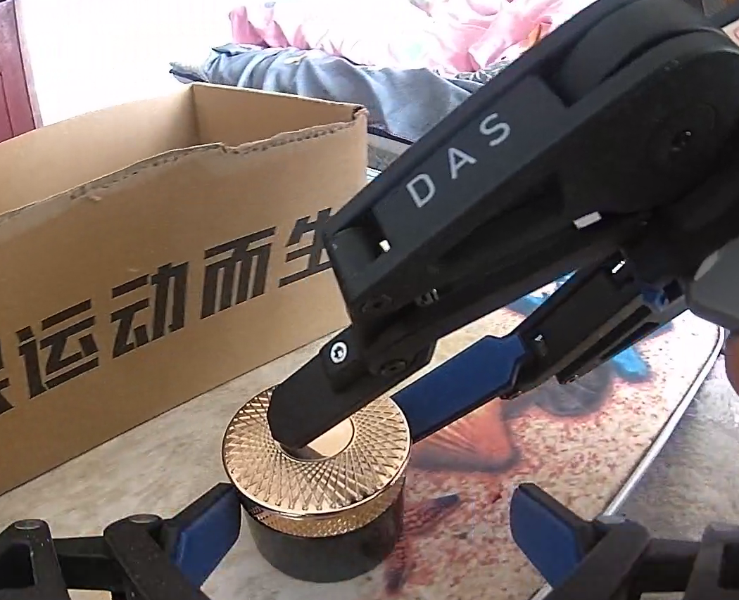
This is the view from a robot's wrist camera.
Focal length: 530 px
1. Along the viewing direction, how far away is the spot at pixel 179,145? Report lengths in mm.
378 mm
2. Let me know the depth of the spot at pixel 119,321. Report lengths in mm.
193 mm
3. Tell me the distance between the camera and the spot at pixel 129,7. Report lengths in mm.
1696 mm
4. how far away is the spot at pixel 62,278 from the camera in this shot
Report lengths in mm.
171 mm
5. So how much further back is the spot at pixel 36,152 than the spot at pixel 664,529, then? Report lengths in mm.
151 mm
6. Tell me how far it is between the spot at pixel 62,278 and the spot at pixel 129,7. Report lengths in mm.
2097 mm
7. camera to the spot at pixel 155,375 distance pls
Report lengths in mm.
214 mm
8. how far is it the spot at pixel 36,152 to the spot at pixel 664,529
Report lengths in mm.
432 mm
